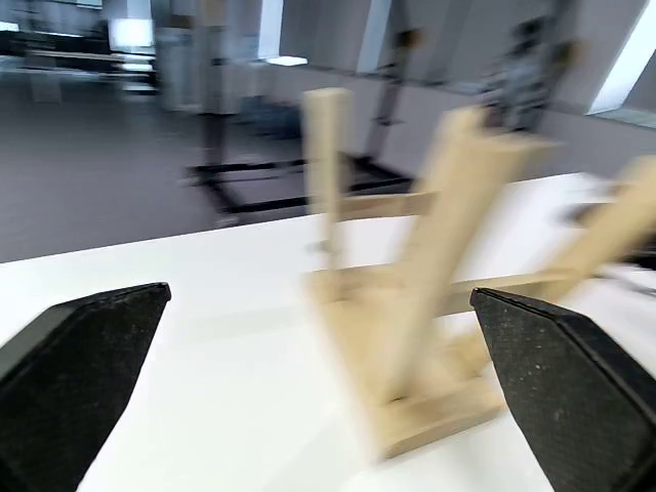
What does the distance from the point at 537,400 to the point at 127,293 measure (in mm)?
103

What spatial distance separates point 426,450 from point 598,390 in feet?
0.750

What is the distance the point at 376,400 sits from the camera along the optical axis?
251 millimetres

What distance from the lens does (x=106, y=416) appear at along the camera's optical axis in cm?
7.2

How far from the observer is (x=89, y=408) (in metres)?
0.066

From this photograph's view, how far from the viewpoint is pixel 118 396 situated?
0.256ft

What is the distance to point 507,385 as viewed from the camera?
0.083 metres

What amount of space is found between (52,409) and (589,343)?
4.05 inches

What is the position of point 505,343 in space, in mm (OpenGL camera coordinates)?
(48, -20, -83)

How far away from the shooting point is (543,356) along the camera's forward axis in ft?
0.228

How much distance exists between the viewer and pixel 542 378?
70mm

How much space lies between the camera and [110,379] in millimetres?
74

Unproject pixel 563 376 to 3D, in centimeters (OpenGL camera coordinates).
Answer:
(4.9, -2.2, -6.4)

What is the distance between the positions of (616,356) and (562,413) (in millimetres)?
16

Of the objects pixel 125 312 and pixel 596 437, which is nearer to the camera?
pixel 596 437

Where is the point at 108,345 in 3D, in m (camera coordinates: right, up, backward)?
(-0.051, -0.018, -0.073)

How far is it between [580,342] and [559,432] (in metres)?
0.020

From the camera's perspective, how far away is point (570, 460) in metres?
0.062

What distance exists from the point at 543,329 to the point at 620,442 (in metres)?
0.024

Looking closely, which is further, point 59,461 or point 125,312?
point 125,312
